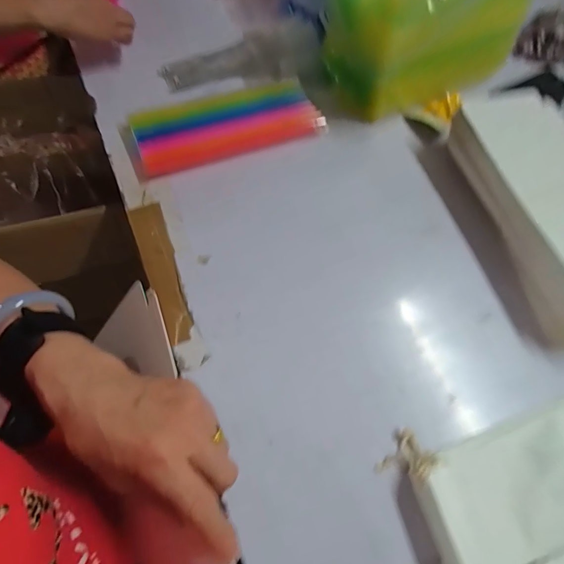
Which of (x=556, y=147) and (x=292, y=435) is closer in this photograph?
(x=292, y=435)

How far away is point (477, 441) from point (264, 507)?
225 millimetres

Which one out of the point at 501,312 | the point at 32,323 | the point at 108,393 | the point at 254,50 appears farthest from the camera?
the point at 254,50

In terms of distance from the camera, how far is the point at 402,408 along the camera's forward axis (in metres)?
0.386

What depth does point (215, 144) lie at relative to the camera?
0.512m

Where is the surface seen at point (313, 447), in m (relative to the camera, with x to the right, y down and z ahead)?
(0.033, 0.175, 0.384)

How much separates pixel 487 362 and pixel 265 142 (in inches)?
16.28

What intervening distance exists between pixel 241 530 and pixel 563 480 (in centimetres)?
31.1

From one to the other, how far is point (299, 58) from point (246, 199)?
0.303m

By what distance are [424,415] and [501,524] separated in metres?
0.106

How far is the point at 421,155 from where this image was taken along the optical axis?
546 mm

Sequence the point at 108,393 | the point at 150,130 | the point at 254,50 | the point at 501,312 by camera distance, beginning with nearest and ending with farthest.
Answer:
1. the point at 108,393
2. the point at 501,312
3. the point at 150,130
4. the point at 254,50

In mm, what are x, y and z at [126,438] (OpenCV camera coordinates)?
(-92, 92, 214)

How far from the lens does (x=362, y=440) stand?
1.243 feet

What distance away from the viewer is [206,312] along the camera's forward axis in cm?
42.0

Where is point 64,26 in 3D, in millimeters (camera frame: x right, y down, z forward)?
(-306, -360, 514)

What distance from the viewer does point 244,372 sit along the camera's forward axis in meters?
0.405

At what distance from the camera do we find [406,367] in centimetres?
40.7

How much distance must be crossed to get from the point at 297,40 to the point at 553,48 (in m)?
0.474

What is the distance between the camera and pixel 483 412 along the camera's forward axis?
0.390m

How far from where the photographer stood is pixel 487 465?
355 mm

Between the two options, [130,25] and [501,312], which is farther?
[130,25]

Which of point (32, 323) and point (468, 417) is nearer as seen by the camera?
point (32, 323)
